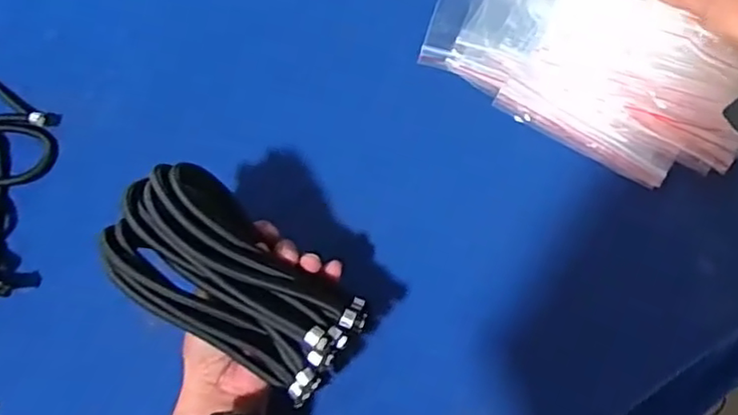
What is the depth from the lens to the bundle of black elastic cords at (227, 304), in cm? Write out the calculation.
Edge pixels: (124, 193), (342, 352)
Physical size parallel to the image plane ≈ 19.5 cm
Size in pixels = √((342 - 124)² + (352 - 193)²) = 270 px
Focal length ≈ 630 px
Distance from the camera = focal length × physical size / size in pixels = 630 × 19.5 / 270 = 45.5 cm
